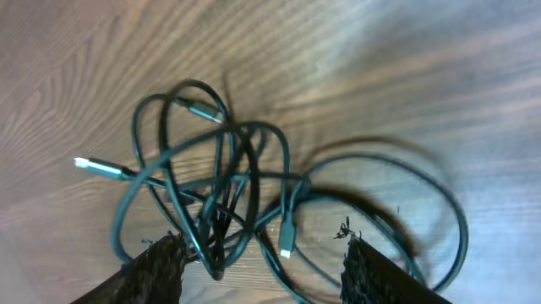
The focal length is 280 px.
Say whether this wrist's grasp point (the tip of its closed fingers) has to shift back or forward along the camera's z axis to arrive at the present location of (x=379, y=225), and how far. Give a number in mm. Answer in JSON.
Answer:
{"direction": "forward", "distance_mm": 83}

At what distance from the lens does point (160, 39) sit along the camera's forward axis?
219 millimetres

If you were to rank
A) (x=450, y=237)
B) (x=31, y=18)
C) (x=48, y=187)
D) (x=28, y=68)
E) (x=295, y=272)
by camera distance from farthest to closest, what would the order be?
(x=48, y=187) → (x=28, y=68) → (x=31, y=18) → (x=295, y=272) → (x=450, y=237)

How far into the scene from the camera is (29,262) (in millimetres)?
591

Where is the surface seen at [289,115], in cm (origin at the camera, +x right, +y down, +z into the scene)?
(1.5, -2.4, 19.0)

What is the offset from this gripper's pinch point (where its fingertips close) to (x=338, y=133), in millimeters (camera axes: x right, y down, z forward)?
(46, -46, 84)

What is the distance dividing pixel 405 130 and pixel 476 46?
0.052 metres

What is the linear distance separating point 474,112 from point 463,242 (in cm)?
8.0

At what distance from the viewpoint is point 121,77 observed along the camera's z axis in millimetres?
255

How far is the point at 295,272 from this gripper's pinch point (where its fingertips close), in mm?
162

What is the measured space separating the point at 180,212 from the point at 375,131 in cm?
12.1

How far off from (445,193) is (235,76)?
0.156 meters

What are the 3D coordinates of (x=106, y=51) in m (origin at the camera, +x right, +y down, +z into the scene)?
(-0.149, -0.092, 0.252)

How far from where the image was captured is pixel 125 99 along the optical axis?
26.3 centimetres

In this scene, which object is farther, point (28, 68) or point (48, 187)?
point (48, 187)

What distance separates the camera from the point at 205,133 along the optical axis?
0.702 ft

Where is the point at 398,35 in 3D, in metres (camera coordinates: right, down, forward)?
(0.069, -0.061, 0.145)

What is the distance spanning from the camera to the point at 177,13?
20.4 centimetres

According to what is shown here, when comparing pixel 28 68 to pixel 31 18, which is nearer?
pixel 31 18

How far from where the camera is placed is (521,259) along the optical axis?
0.155 meters

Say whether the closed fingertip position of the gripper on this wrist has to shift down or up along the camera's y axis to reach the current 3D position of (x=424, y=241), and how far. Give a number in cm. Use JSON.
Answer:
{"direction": "down", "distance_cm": 2.4}

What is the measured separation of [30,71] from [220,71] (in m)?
0.282

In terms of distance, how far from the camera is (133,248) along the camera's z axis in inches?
14.04

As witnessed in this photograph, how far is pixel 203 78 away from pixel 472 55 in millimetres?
171

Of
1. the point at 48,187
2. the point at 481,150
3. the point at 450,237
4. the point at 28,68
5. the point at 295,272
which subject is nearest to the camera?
the point at 481,150

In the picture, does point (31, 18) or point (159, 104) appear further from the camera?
point (31, 18)

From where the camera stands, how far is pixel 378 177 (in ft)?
0.578
